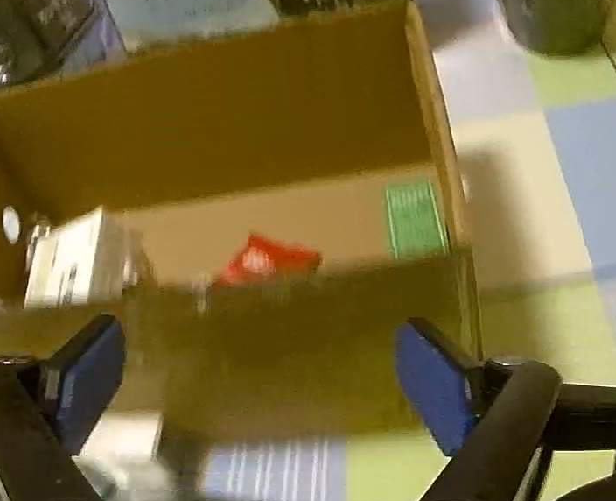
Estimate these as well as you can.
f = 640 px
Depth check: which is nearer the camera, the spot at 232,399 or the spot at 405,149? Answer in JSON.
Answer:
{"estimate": "spot at 232,399"}
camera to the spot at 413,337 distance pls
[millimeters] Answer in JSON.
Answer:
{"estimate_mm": 120}
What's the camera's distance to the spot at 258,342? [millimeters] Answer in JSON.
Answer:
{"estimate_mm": 269}
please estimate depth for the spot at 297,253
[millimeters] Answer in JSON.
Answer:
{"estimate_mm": 424}
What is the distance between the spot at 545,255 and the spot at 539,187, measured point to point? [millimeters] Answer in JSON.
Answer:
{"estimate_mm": 64}
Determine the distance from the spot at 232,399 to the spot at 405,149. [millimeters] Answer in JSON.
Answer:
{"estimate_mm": 232}
